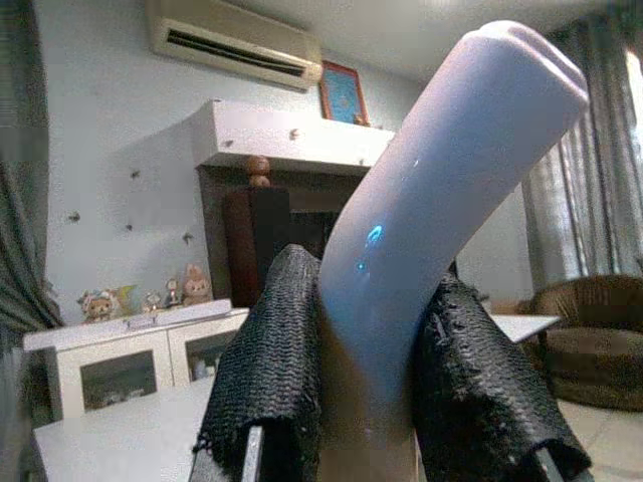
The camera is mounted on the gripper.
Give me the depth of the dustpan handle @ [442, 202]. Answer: 2.8 inches
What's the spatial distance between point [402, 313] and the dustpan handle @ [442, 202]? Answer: 0.8 inches
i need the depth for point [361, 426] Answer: 3.0 inches
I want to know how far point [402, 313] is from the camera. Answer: 2.8 inches
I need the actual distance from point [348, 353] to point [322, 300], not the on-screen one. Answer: 0.4 inches
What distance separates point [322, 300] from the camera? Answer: 3.0 inches
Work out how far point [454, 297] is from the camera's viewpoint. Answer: 2.9 inches
